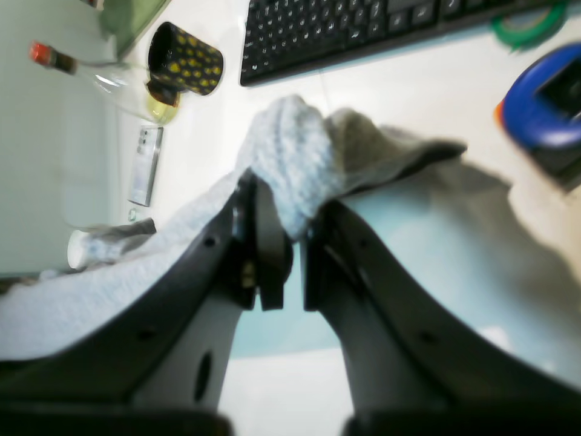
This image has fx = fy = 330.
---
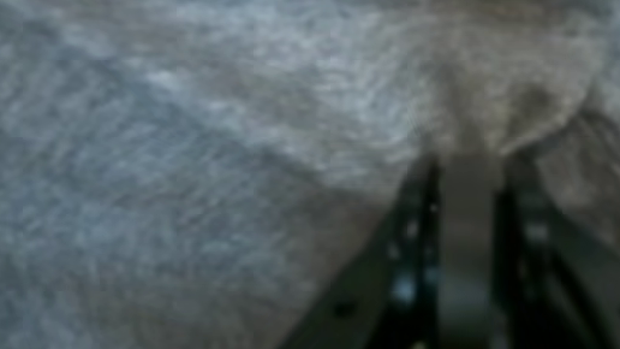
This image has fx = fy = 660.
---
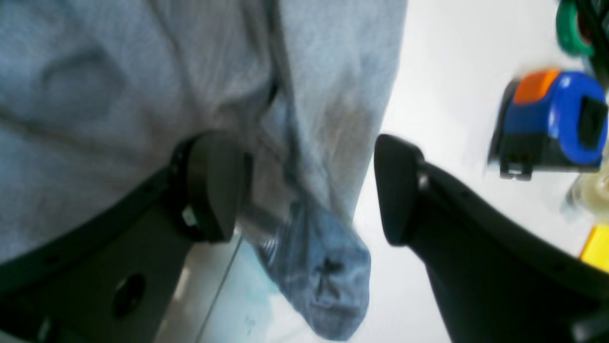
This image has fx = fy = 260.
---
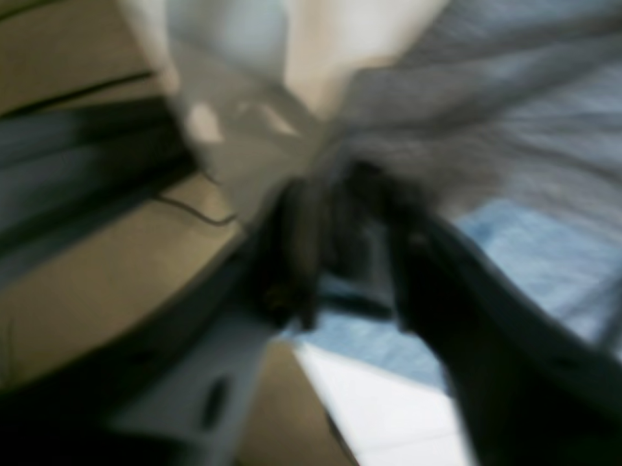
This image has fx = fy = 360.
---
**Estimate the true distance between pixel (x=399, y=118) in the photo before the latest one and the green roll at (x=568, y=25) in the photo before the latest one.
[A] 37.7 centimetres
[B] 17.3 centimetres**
[B]

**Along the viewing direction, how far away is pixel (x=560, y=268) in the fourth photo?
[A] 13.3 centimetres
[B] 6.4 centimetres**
[A]

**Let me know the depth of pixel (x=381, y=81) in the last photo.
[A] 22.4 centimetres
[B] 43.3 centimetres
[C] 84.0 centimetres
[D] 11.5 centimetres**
[D]

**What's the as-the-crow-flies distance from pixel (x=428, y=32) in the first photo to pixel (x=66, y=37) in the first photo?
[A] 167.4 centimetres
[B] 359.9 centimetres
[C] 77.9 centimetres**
[C]

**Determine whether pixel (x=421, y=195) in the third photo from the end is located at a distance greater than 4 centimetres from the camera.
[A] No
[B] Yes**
[B]

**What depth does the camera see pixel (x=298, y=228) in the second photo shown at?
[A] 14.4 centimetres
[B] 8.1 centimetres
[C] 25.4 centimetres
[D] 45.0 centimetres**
[A]

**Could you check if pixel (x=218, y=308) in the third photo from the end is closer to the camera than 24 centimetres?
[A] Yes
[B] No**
[A]

